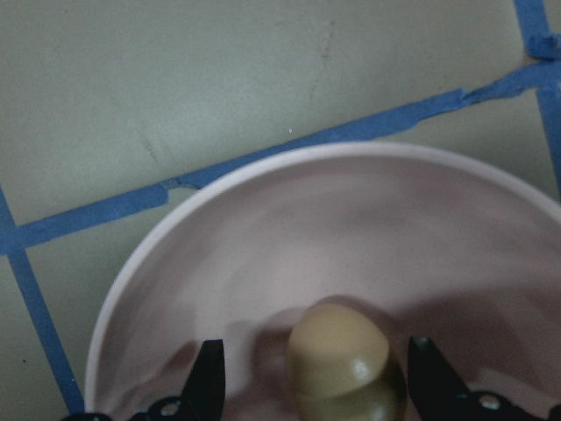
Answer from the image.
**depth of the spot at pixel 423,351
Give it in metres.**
The spot at pixel 423,351 sits 0.131 metres from the camera.

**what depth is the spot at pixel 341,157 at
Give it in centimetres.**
The spot at pixel 341,157 lies at roughly 10.2 centimetres from the camera.

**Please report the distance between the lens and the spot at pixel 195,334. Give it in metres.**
Relative to the camera, the spot at pixel 195,334 sits at a depth of 0.159 metres.

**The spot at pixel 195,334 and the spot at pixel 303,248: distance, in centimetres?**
Measured point to point, the spot at pixel 195,334 and the spot at pixel 303,248 are 5.4 centimetres apart.

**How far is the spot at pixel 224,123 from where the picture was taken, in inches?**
The spot at pixel 224,123 sits 6.6 inches from the camera.

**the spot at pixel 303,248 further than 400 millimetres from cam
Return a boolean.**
False

